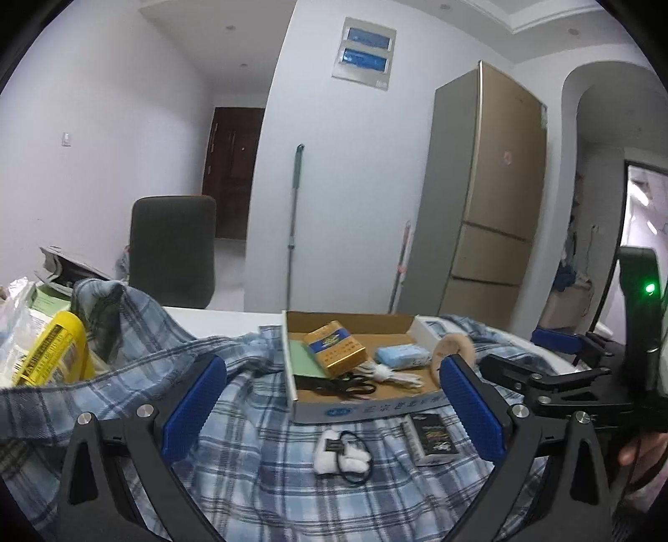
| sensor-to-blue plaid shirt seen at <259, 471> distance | 17.3 centimetres. |
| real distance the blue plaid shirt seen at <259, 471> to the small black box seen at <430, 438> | 17.2 centimetres. |
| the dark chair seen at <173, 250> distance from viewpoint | 84.3 centimetres. |
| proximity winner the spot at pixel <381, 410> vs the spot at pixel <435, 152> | The spot at pixel <381, 410>. |
